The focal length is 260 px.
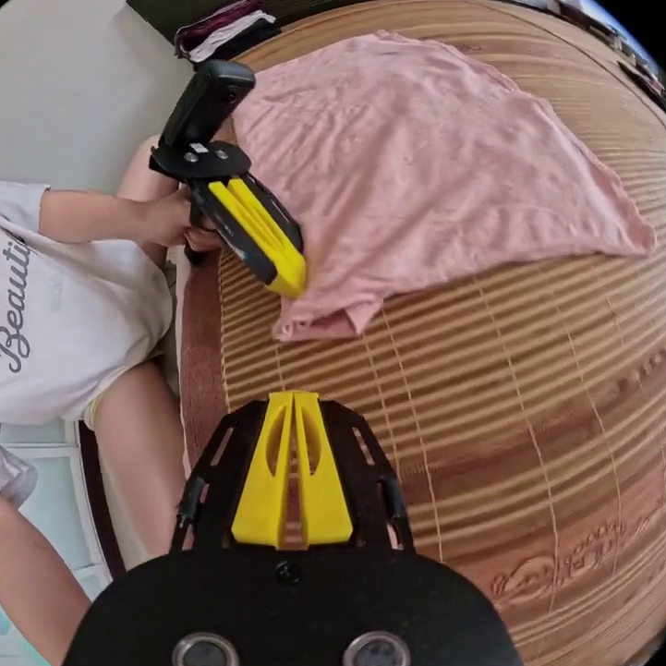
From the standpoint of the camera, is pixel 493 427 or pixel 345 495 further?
pixel 493 427

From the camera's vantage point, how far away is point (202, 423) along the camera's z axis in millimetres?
239

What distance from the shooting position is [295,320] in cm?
21.1

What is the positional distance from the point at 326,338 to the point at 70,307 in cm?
43.9

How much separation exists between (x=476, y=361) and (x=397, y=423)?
7.4cm

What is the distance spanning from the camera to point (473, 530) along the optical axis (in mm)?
129

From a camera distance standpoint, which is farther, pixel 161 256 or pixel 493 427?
pixel 161 256

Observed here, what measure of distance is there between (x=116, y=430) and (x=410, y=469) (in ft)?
1.554

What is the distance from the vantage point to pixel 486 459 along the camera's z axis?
0.152 m

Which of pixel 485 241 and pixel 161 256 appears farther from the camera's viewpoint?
pixel 161 256

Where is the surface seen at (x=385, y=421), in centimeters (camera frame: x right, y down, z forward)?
(4.0, 6.4, 18.6)

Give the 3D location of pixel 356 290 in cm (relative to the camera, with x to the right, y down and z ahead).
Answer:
(1.7, -3.2, 19.7)

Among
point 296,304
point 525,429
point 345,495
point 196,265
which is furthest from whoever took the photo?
point 196,265

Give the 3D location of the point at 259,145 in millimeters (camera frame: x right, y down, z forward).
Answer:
(-96, -276, 321)

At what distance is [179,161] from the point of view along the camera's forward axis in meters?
0.193

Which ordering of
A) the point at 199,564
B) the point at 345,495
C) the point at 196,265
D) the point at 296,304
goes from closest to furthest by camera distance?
the point at 199,564 < the point at 345,495 < the point at 296,304 < the point at 196,265

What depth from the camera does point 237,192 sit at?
0.222 meters

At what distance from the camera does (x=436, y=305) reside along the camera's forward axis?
0.652 feet

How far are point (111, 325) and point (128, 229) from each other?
0.225m

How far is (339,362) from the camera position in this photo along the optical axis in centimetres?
21.0

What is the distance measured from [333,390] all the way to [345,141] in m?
0.285

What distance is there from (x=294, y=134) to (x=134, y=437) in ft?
1.761

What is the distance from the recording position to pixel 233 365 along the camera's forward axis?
24.6cm
